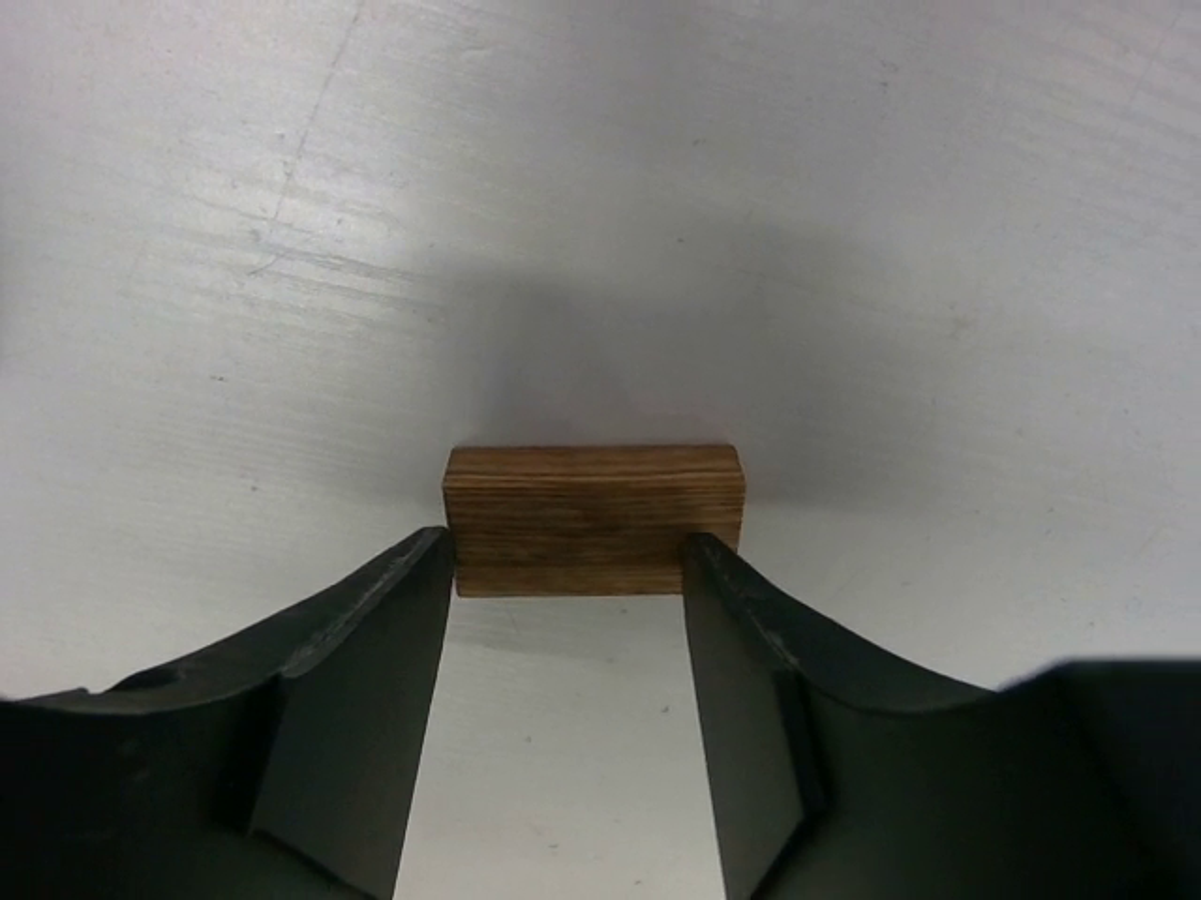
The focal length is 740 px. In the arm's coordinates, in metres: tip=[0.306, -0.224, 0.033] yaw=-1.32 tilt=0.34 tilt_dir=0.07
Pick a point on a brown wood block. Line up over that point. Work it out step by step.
Brown wood block: at (593, 507)
Spot straight below the gripper: (566, 545)
Error right in the picture ≈ 0.005 m
Error up in the picture ≈ 0.009 m
Picture right, in the arm's axes = (cos(yaw), sin(yaw)) = (cos(-1.32), sin(-1.32)) = (0.248, -0.969)
Picture up, in the arm's axes = (-sin(yaw), cos(yaw)) = (0.969, 0.248)
Move = error right × picture right + error up × picture up = 0.005 × (0.248, -0.969) + 0.009 × (0.969, 0.248) = (0.010, -0.003) m
New position = tip + move = (0.306, -0.224) + (0.010, -0.003) = (0.316, -0.227) m
Length of the move = √(0.010² + (-0.003)²) = 0.010 m
Lined up before moving (within 0.02 m)? 0.010 < 0.02, so yes
